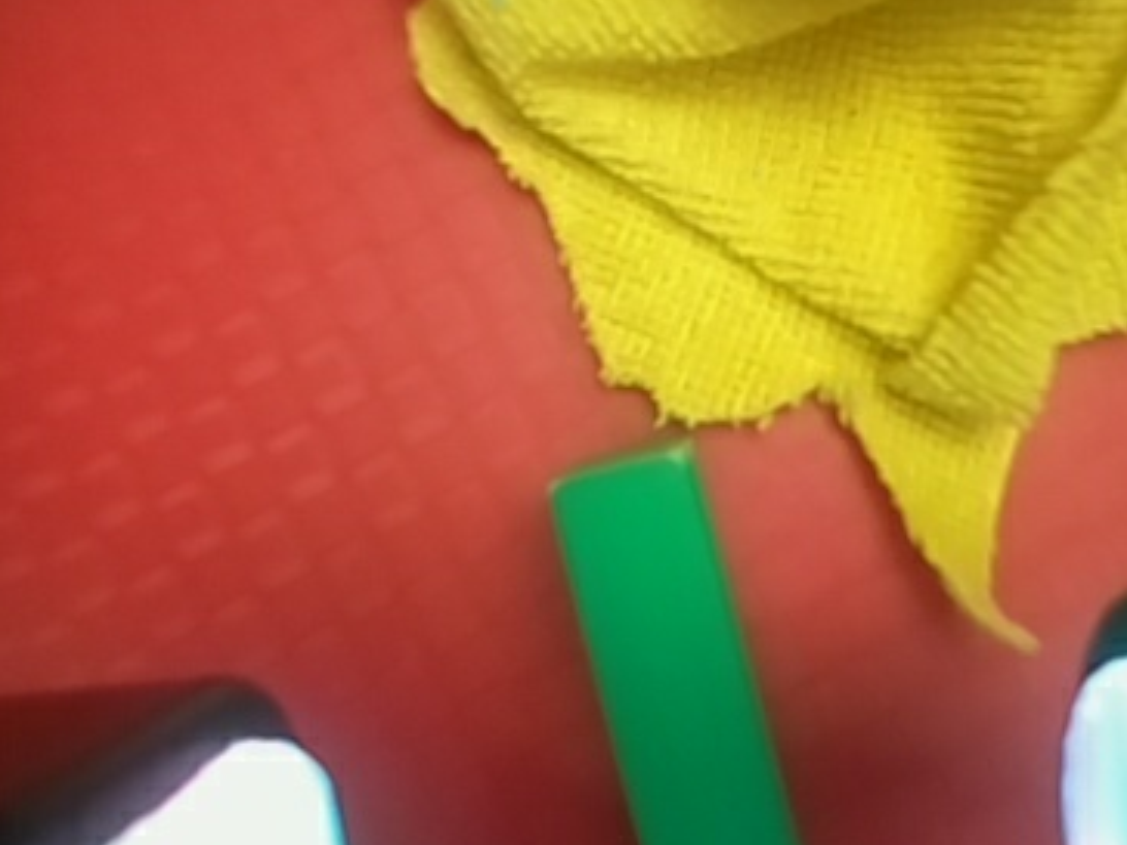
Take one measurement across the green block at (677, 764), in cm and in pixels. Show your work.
Real size ≈ 1.5 cm
Endpoints: (625, 778), (768, 740)
Size in pixels = √((768 − 625)² + (778 − 740)²) = 148 px
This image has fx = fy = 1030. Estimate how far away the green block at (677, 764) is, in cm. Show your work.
Depth = focal length × real size / size in pixels = 1030 × 1.5 / 148 = 10.4 cm
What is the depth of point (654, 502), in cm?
10.2
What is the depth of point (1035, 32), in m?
0.105
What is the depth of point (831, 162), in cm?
11.8
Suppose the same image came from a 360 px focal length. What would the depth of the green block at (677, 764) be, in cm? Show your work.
Depth = focal length × real size / size in pixels = 360 × 1.5 / 148 = 3.6 cm
